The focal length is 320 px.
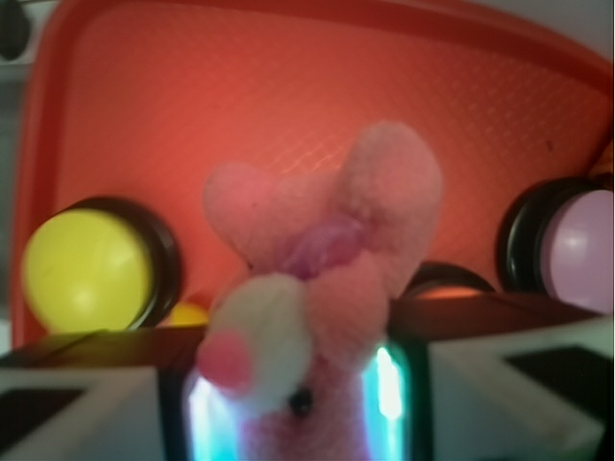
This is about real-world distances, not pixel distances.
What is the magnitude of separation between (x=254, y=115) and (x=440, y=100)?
109 millimetres

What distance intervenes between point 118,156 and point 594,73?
298 millimetres

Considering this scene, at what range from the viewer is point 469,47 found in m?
0.18

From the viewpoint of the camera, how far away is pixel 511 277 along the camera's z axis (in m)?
0.17

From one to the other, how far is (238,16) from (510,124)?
6.79 inches

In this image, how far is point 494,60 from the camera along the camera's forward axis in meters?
0.18

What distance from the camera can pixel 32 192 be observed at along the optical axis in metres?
0.18

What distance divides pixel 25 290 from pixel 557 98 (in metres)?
0.35

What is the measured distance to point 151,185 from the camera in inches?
7.45

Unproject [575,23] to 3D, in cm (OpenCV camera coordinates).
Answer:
(17.4, -13.0, 16.6)

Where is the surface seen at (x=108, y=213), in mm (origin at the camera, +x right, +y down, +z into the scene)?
(-100, -12, 169)

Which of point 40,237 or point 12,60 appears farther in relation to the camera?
point 12,60

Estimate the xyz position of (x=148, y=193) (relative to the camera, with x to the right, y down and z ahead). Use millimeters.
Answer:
(-87, -25, 190)

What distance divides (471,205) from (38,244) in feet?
0.80

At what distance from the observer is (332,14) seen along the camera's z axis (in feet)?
0.57

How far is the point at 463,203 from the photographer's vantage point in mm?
183

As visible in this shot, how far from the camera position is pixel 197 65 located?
0.599 feet

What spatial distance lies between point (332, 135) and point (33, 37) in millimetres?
216

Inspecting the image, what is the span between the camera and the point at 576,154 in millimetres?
178
